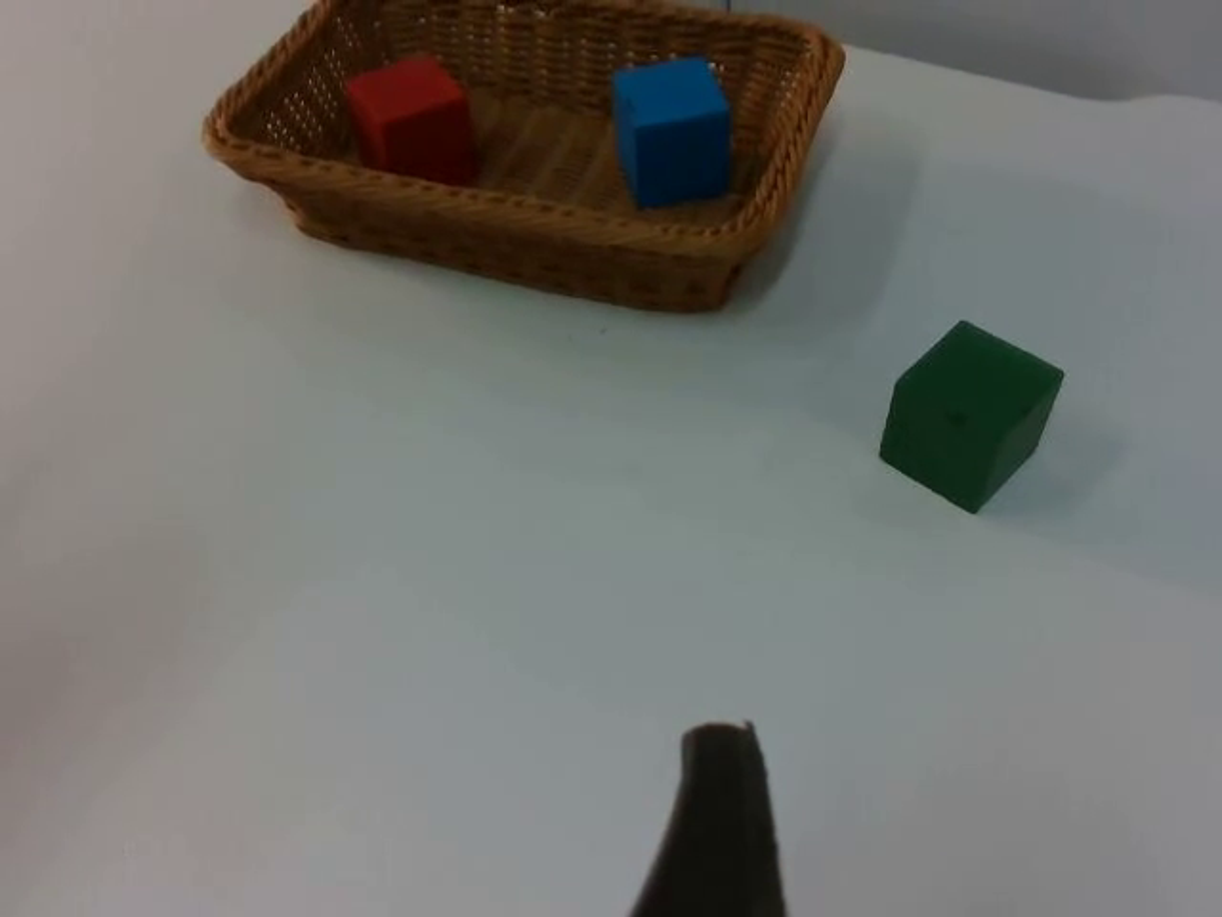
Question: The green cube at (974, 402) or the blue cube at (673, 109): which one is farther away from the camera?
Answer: the blue cube

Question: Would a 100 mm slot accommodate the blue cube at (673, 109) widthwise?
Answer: yes

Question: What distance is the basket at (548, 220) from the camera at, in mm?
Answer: 523 mm

